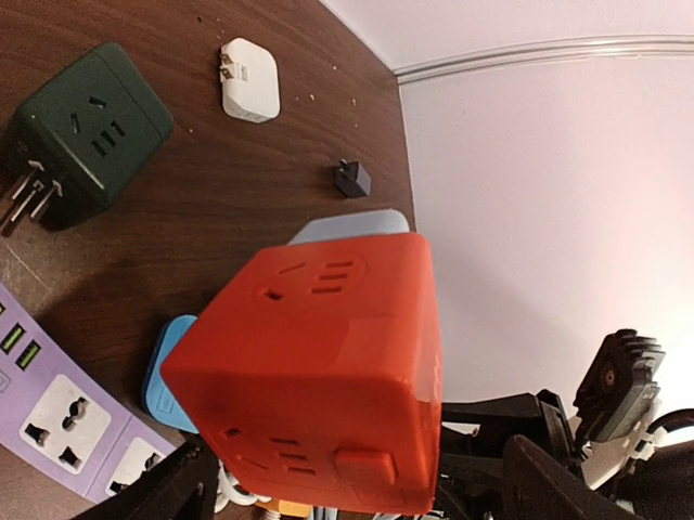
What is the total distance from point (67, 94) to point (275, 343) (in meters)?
0.123

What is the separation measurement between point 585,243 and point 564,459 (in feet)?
1.758

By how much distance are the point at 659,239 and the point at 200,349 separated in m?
0.734

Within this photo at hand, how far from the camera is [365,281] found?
0.285ft

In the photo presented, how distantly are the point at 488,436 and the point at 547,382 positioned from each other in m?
0.523

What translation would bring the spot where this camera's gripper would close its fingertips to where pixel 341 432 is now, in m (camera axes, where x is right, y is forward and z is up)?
(-0.004, -0.025, 0.021)

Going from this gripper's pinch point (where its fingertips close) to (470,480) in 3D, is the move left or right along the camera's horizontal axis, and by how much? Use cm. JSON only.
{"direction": "right", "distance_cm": 5.4}

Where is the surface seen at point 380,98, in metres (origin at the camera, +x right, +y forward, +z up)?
(0.039, 0.551, 0.282)

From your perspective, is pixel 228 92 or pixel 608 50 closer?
pixel 228 92

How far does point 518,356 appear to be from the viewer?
25.31 inches

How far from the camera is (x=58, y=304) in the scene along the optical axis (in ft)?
0.446

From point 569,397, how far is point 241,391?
0.724 metres

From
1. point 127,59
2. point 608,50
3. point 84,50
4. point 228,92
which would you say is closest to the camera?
point 127,59

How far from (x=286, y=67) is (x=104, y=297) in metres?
0.276

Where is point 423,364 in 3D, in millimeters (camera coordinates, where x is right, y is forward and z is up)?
(13, 71, -19)

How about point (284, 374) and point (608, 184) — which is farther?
point (608, 184)

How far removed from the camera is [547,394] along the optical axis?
0.207 metres

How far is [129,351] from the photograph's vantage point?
17.1 centimetres

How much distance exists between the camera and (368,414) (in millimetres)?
63

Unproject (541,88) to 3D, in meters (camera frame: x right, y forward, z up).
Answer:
(0.357, 0.581, 0.351)

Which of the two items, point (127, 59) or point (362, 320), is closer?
point (362, 320)

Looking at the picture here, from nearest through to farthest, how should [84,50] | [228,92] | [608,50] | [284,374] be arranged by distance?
1. [284,374]
2. [84,50]
3. [228,92]
4. [608,50]

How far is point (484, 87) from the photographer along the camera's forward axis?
630 mm

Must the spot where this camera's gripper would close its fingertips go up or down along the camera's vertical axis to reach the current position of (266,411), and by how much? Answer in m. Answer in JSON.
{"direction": "up", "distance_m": 0.024}

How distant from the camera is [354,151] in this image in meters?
0.447

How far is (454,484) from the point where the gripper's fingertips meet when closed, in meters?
0.114

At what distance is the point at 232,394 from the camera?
0.069 meters
